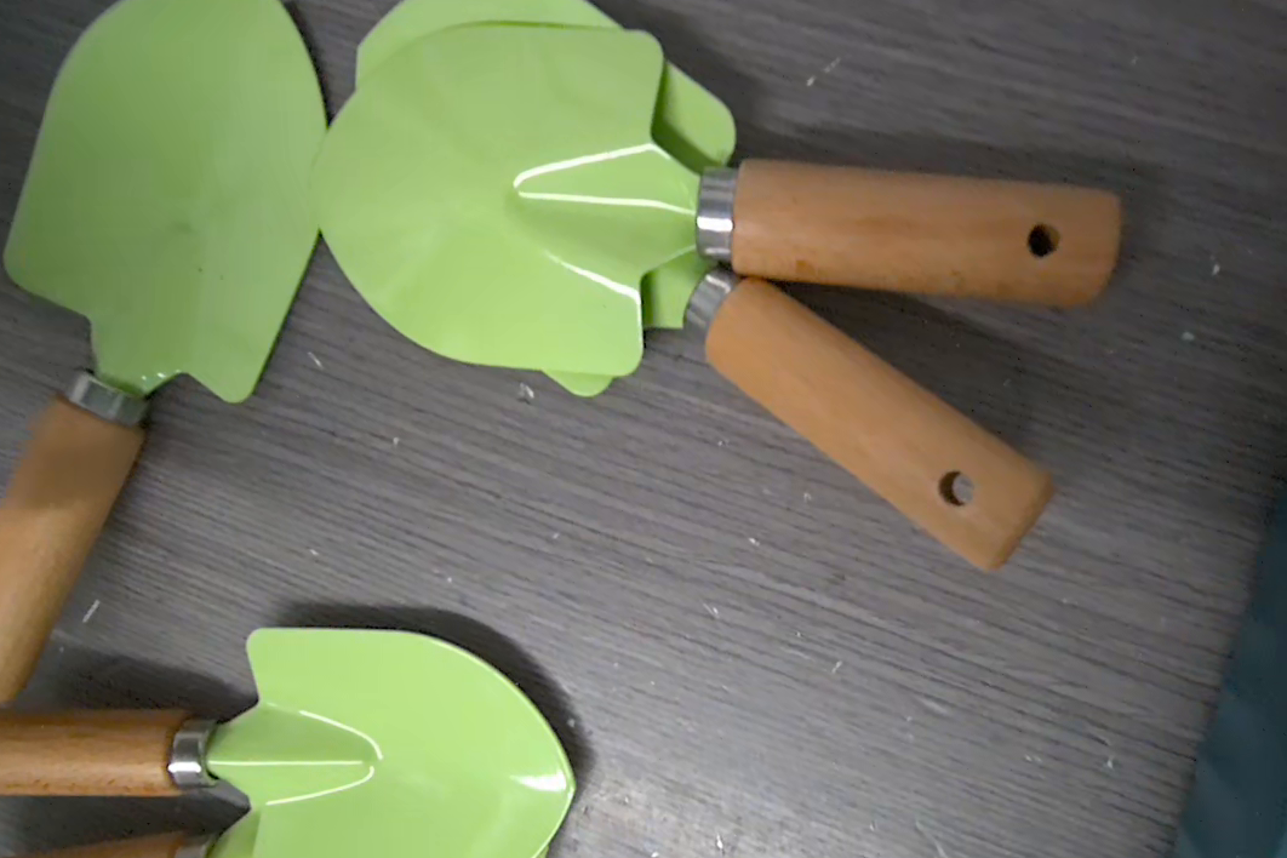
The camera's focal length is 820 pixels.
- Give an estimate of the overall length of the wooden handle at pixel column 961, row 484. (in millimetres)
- around 78 millimeters
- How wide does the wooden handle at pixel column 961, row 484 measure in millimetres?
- around 22 millimeters
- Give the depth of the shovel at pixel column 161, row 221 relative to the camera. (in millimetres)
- around 218 millimeters
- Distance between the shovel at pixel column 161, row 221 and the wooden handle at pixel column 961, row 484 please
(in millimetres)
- around 217 millimeters
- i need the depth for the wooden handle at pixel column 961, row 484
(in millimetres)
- around 163 millimeters
